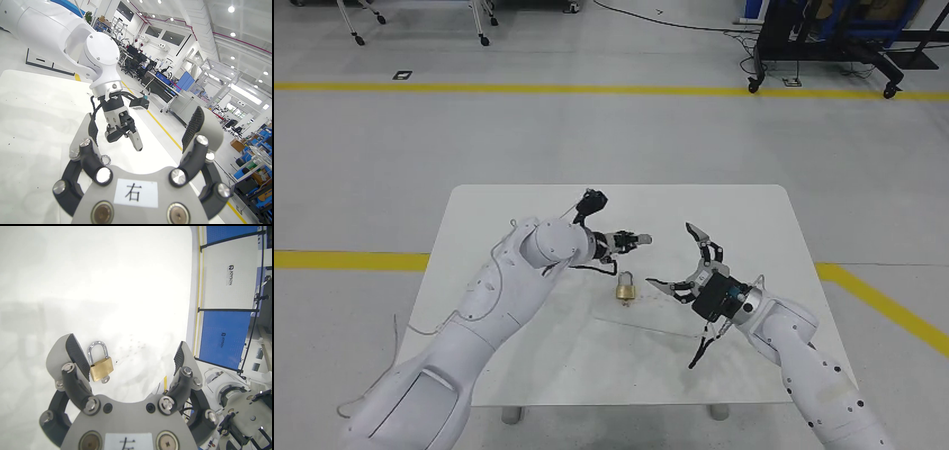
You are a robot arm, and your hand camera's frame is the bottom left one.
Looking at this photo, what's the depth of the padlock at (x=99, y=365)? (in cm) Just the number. 18.7
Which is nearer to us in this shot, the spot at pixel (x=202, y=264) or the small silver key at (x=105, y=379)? small silver key at (x=105, y=379)
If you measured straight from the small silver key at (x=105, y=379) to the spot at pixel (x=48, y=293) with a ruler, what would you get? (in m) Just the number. 0.182
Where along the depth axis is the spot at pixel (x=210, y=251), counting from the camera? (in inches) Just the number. 76.9
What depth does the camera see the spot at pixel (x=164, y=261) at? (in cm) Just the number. 27.3
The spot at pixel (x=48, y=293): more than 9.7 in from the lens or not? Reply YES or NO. NO
